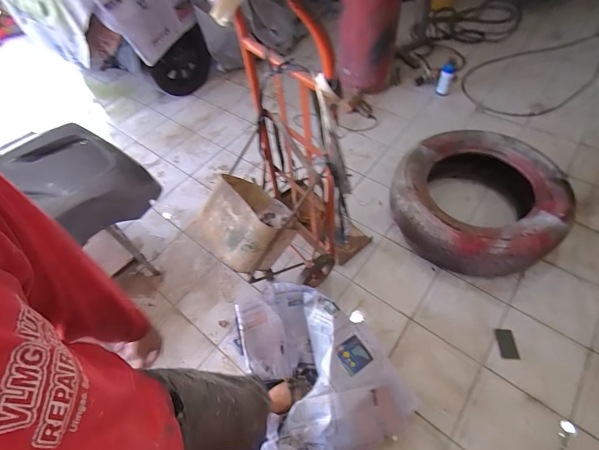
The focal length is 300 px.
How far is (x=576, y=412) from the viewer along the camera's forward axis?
3.520ft

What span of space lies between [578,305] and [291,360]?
4.060ft

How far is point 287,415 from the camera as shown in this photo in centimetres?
106.3

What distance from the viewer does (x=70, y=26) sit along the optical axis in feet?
5.873

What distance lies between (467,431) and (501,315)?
477 millimetres

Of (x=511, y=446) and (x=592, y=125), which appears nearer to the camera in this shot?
(x=511, y=446)

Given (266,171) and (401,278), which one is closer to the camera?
(401,278)

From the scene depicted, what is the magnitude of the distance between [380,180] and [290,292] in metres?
0.808

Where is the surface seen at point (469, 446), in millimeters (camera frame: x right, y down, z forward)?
(583, 762, 1042)

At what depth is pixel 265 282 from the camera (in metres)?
1.386

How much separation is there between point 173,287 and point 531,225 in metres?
1.591

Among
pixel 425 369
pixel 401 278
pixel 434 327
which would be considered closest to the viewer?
pixel 425 369

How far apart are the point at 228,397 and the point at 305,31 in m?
2.534

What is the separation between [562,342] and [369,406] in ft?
2.797

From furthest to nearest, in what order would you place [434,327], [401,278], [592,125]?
[592,125] > [401,278] > [434,327]

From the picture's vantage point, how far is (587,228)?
1443mm

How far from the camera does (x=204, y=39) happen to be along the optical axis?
2.173m

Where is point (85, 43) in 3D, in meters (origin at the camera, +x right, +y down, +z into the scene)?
(-1.325, -1.120, 1.875)

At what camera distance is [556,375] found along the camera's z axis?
3.747ft

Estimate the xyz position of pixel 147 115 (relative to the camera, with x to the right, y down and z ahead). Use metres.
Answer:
(-1.111, -0.804, 2.224)

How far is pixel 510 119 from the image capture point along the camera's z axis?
6.351 feet

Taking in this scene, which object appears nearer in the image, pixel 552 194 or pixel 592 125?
pixel 552 194

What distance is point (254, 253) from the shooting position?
104.9 cm
